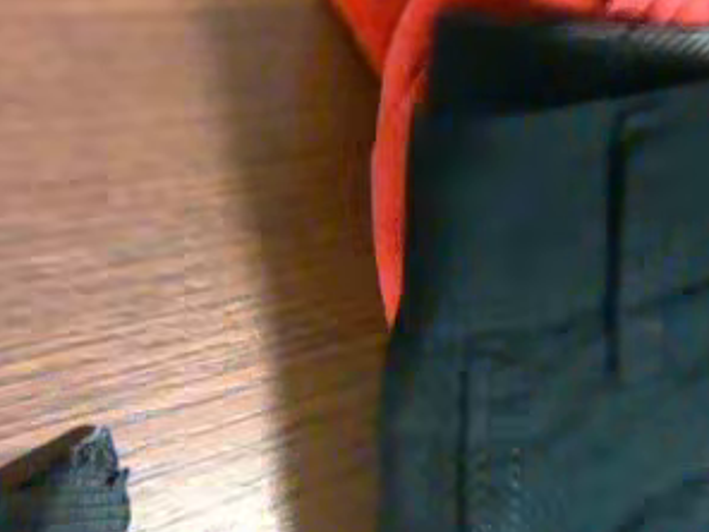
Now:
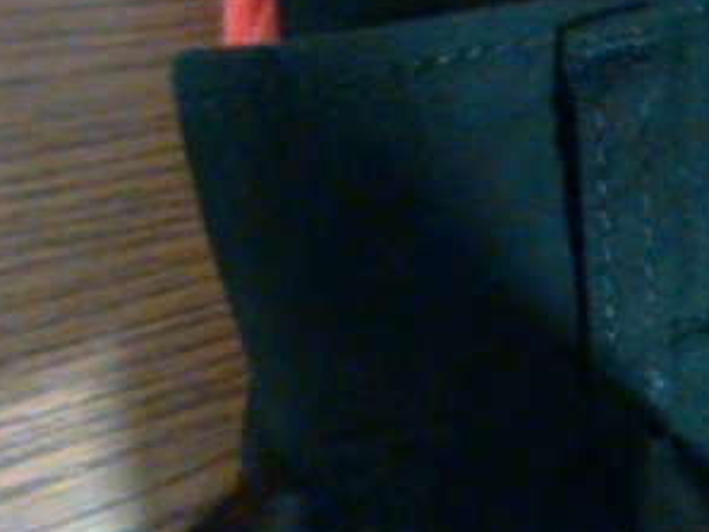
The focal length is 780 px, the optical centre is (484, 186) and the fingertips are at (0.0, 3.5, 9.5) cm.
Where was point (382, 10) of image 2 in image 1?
[507, 95]
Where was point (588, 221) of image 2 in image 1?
[616, 220]
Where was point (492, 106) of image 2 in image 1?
[572, 151]
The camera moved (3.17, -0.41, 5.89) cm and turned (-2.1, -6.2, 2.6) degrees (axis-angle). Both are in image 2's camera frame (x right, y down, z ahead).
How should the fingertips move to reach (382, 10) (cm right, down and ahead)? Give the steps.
Same point in image 1: (507, 95)
Lens distortion: small
Corrected for the turn = (507, 95) rotated by (2.1, 6.2, -2.6) degrees = (588, 62)
Parallax in x = 588 - 382 = 206 px
Pixels from centre = 588 - 484 = 104 px
Depth = (focal length × move right - pixels from centre × move ahead) / parallax = (780 × 3.17 - 104 × 5.89) / 206 = (2472.6 - 612.56) / 206 = 1860.04 / 206 = 9.0 cm
Right of the camera = (x - centre x) × depth / focal length = (382 - 484) × 9.0 / 780 = -1.2 cm
Down from the camera = (y - centre y) × depth / focal length = (10 - 186) × 9.0 / 780 = -2.0 cm
From the fingertips = (right, down, depth) - fingertips = (-1.2, -2.0, 9.0) - (0.0, 3.5, 9.5) = (-1.2, -5.5, -0.5) cm
Would the fingertips close on that exact spot? no
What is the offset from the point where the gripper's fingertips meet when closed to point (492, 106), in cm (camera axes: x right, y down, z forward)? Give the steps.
Same point in image 1: (572, 151)
Lens distortion: small
Corrected for the turn = (572, 151) rotated by (2.1, 6.2, -2.6) degrees = (657, 115)
Parallax in x = 657 - 492 = 165 px
Pixels from centre = 657 - 484 = 173 px
Depth = (focal length × move right - pixels from centre × move ahead) / parallax = (780 × 3.17 - 173 × 5.89) / 165 = (2472.6 - 1018.97) / 165 = 1453.63 / 165 = 8.8 cm
Right of the camera = (x - centre x) × depth / focal length = (492 - 484) × 8.8 / 780 = 0.1 cm
Down from the camera = (y - centre y) × depth / focal length = (106 - 186) × 8.8 / 780 = -0.9 cm
From the fingertips = (right, down, depth) - fingertips = (0.1, -0.9, 8.8) - (0.0, 3.5, 9.5) = (0.1, -4.4, -0.7) cm
Would the fingertips close on that exact spot? no
